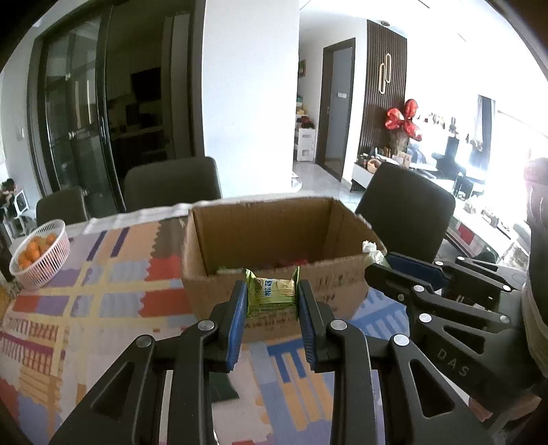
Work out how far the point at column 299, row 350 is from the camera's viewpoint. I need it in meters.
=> approximately 0.270m
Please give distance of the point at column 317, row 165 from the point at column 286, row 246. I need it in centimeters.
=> approximately 339.3cm
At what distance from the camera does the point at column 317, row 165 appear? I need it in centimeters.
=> approximately 344.9cm
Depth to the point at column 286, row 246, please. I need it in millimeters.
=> approximately 366mm
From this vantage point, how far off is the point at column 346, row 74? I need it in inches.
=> approximately 92.0in
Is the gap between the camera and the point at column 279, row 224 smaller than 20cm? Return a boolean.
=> false
